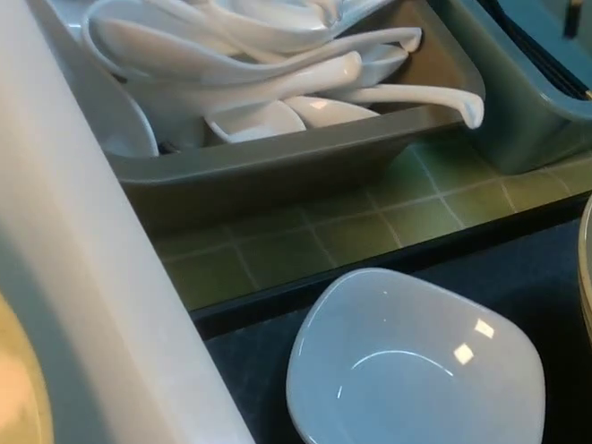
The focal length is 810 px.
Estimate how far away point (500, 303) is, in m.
0.476
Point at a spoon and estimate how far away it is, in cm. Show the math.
Location: (267, 120)
Edges: (211, 130), (296, 114)
Apparent span = sqrt((296 - 211)^2 + (130 - 114)^2) = 86 px
Real span ≈ 4.5 cm
Depth = focal length * real span / apparent span = 810 * 4.5 / 86 = 42.4 cm
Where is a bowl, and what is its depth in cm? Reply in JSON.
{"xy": [414, 388], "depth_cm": 42.1}
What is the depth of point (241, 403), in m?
0.388
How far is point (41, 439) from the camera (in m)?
0.238
